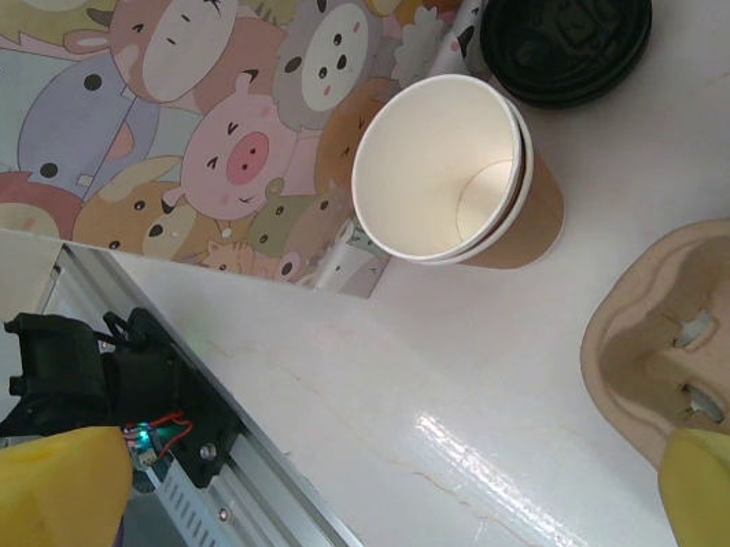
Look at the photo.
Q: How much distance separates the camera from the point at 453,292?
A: 34.4 centimeters.
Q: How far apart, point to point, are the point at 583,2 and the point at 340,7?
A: 15.1 centimeters.
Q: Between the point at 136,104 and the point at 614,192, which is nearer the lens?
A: The point at 136,104.
